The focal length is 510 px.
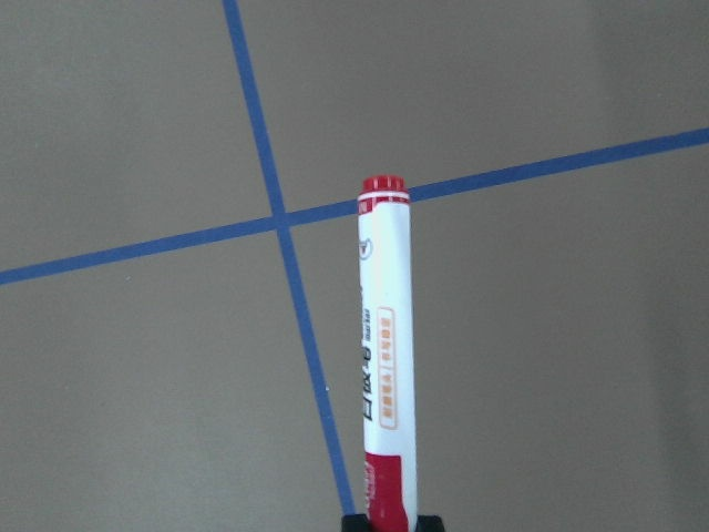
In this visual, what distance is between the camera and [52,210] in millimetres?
379

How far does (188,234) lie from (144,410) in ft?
0.46

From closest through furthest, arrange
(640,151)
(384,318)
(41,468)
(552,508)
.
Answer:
1. (384,318)
2. (640,151)
3. (552,508)
4. (41,468)

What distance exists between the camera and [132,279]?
1.248 ft

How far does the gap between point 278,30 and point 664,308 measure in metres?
0.32

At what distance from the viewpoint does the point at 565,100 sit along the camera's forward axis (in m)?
0.34

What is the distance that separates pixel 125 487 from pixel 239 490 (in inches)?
3.64

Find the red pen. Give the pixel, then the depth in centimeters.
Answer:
(384,366), 13.7 centimeters

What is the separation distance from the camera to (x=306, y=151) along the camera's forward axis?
1.165 feet

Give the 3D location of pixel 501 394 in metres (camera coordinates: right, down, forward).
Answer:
(0.104, 0.089, 0.365)

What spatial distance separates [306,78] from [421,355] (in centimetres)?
20.8

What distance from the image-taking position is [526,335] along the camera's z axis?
35.8 cm

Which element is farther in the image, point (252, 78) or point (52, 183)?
point (52, 183)

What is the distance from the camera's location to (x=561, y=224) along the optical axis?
34.6cm

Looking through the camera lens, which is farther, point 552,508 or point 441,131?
point 552,508

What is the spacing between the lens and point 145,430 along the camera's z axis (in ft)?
1.30

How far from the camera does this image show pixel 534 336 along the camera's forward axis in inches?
14.07

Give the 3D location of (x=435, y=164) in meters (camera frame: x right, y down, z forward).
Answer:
(0.055, -0.070, 0.348)
